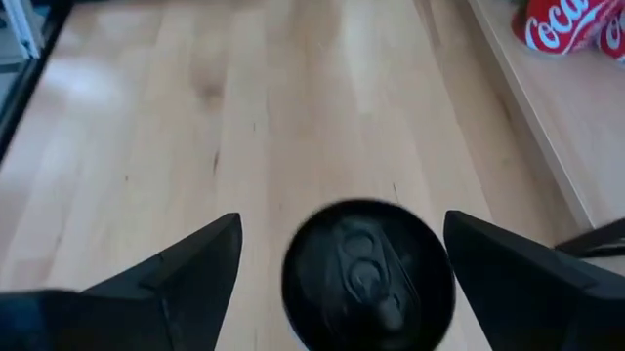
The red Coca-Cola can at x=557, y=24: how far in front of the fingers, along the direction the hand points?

The red Coca-Cola can at x=557, y=24 is 18.6 cm ahead.

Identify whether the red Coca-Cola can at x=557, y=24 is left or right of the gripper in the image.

The red Coca-Cola can at x=557, y=24? right.

